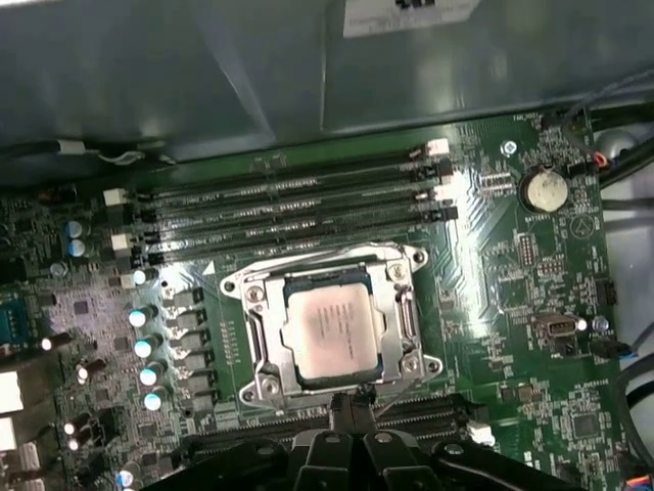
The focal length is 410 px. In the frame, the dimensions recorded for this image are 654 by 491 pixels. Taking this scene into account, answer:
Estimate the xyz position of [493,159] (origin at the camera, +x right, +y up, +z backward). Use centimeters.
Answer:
(8.4, 4.6, -20.2)

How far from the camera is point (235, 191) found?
198 millimetres

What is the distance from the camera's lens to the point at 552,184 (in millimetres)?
197

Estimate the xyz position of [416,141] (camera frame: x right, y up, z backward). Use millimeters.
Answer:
(44, 53, -198)

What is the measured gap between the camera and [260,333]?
0.199 metres

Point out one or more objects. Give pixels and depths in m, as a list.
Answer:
- small square cpu (332, 331): 0.196 m
- round coin battery (544, 188): 0.197 m
- green motherboard (510, 308): 0.206 m

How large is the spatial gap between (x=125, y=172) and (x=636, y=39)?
8.35 inches

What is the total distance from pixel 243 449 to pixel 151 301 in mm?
127

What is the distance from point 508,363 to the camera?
207mm

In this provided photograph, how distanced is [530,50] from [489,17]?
0.036 meters

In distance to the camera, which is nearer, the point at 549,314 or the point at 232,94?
the point at 232,94

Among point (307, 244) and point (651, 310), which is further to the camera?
point (651, 310)

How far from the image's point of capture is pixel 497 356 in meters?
0.207

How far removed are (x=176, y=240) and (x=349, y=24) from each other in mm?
141

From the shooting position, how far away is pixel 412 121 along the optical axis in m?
0.192

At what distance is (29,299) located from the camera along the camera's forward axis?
20.0 cm

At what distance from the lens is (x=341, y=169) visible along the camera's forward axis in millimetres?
198

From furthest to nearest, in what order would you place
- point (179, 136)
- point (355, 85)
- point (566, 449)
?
point (566, 449)
point (179, 136)
point (355, 85)
